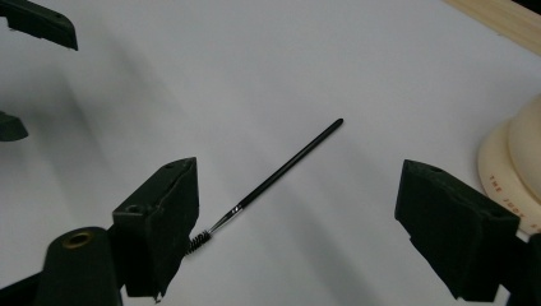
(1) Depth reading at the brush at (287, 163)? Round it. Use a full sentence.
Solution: By my estimate, the brush at (287, 163) is 23 centimetres from the camera.
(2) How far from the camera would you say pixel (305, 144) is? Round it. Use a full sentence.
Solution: The distance from the camera to pixel (305, 144) comes out to 24 centimetres.
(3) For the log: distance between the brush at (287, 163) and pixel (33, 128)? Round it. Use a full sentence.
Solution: The straight-line distance between the brush at (287, 163) and pixel (33, 128) is 24 centimetres.
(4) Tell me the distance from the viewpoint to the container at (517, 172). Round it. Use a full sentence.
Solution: The camera is separated from the container at (517, 172) by 18 centimetres.
